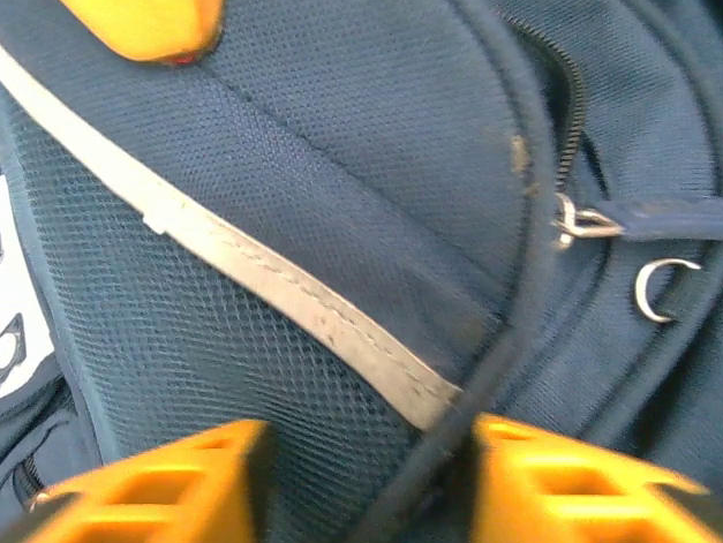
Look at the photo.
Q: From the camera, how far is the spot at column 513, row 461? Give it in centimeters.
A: 6.9 centimeters
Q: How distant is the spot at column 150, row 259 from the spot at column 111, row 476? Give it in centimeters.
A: 4.1 centimeters
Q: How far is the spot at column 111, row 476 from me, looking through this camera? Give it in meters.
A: 0.064 meters
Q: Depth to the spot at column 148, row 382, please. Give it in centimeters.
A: 9.2 centimeters
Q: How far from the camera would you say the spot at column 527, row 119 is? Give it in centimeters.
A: 8.4 centimeters
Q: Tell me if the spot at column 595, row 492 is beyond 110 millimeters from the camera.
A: No
